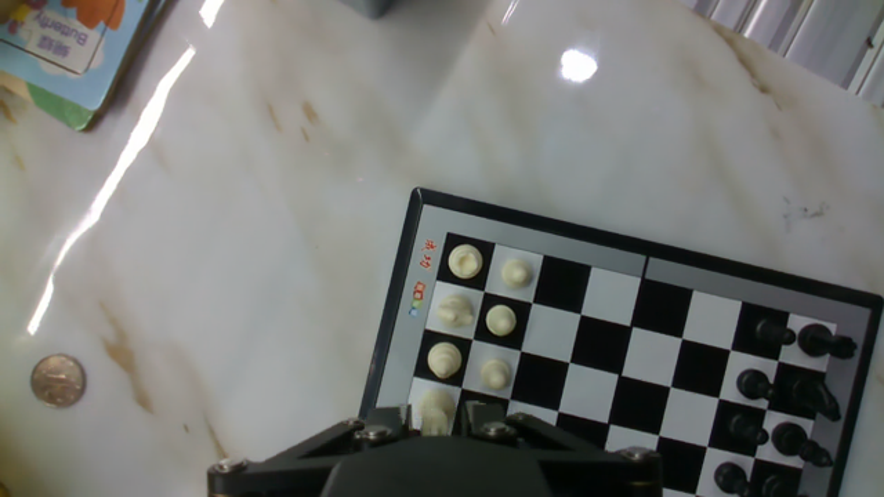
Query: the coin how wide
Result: 2.6 cm
